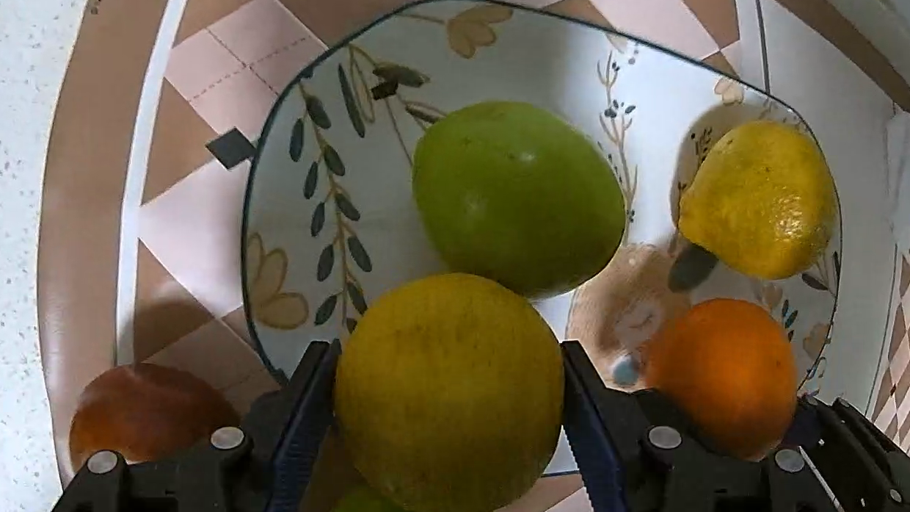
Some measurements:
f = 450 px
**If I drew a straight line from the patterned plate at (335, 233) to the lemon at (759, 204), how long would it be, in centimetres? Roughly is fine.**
14 cm

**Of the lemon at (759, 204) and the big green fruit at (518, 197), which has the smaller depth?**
the big green fruit

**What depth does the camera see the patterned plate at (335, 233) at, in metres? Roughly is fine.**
0.14 m

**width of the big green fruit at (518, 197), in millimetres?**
51 mm

